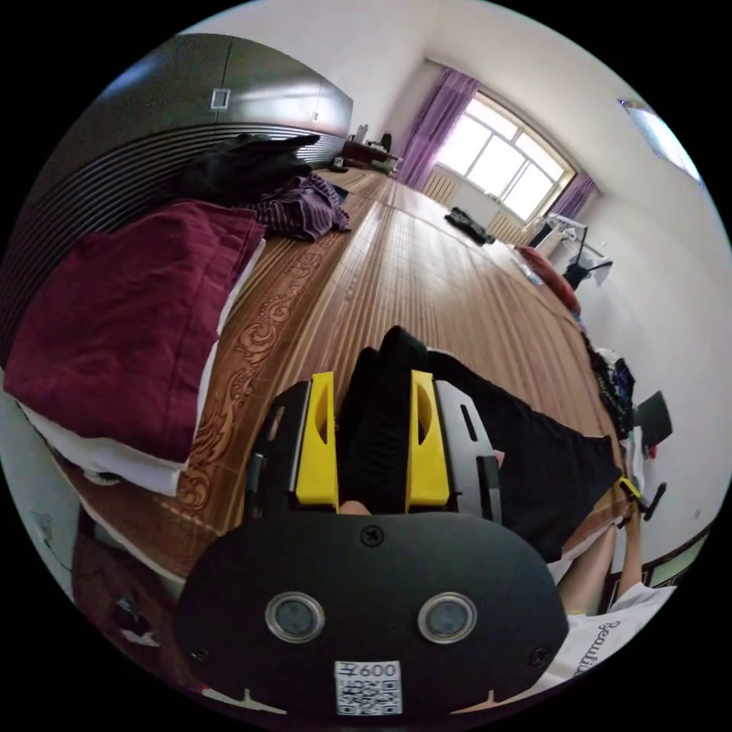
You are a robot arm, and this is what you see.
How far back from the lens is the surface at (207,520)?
20.4 centimeters.

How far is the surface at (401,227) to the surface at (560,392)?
115.8 centimeters.

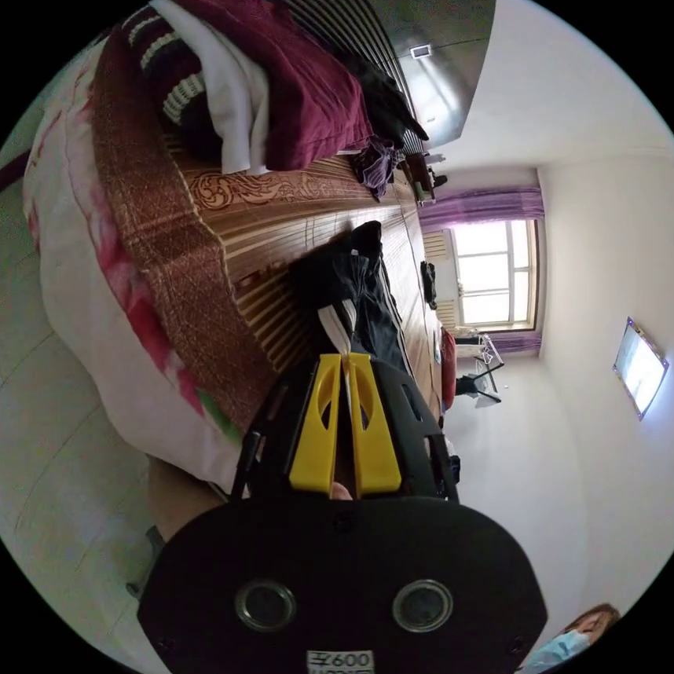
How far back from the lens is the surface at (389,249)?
107.2 centimeters.

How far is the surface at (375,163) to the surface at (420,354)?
130.1 centimeters.

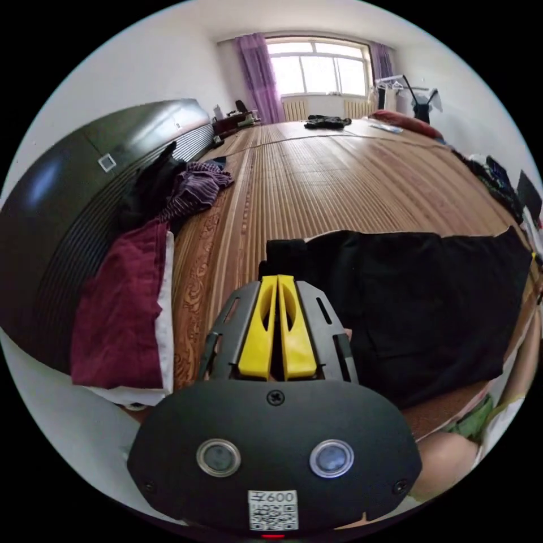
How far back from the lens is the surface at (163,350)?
28.3 centimeters.

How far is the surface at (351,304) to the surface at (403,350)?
14.0 centimeters.

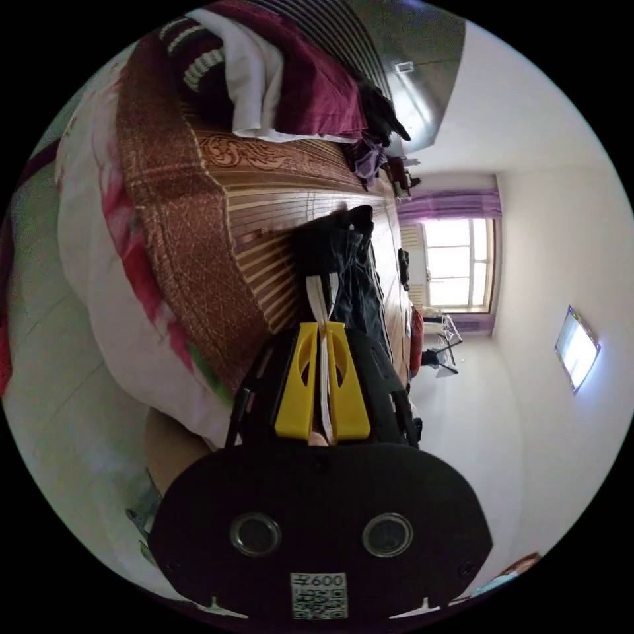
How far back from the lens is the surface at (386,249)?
123.6 centimeters.

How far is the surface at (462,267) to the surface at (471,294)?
116.2 centimeters.

